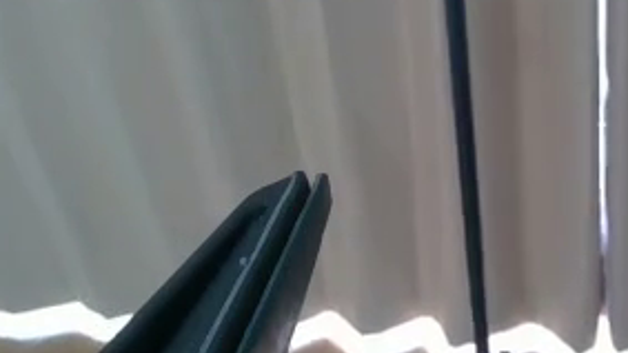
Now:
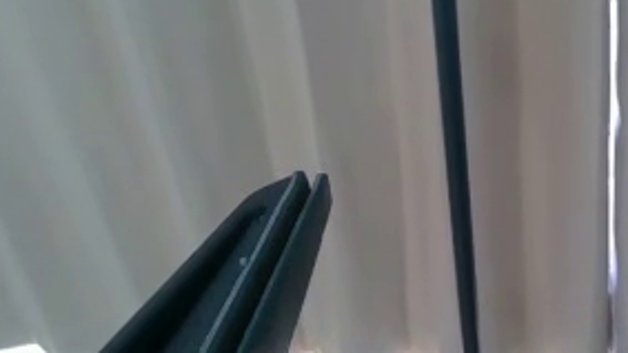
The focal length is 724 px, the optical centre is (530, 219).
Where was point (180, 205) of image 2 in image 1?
[213, 174]
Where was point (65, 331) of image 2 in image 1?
[106, 290]
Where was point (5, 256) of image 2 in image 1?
[50, 224]
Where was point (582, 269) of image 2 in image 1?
[577, 229]
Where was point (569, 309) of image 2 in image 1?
[565, 267]
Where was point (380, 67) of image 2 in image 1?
[395, 46]
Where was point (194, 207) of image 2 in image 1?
[225, 176]
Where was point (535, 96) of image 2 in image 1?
[534, 71]
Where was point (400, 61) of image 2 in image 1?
[413, 39]
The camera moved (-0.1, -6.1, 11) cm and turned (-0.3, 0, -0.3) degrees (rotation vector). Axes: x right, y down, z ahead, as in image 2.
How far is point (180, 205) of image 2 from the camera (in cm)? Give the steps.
Same point in image 1: (213, 174)
Lens distortion: small
Corrected for the turn = (213, 174) rotated by (0.3, 0, 0.3) degrees = (213, 169)
Shift in y = 169 - 205 = -36 px
Pixels from centre = 169 - 219 = -50 px
Depth = (focal length * move down - pixels from centre * move ahead) / shift = (724 * (-6.1) - (-50) * 11) / (-36) = (-4416.4 - (-550)) / (-36) = -3866.4 / (-36) = 107.4 cm
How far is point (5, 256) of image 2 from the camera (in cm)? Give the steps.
Same point in image 1: (50, 224)
Lens distortion: small
Corrected for the turn = (50, 224) rotated by (0.3, 0, 0.3) degrees = (50, 218)
Shift in x = 50 - 5 = 45 px
Pixels from centre = 50 - 530 = -480 px
Depth = (focal length * move right - pixels from centre * move ahead) / shift = (724 * (-0.1) - (-480) * 11) / 45 = (-72.4 - (-5280)) / 45 = 5207.6 / 45 = 115.7 cm
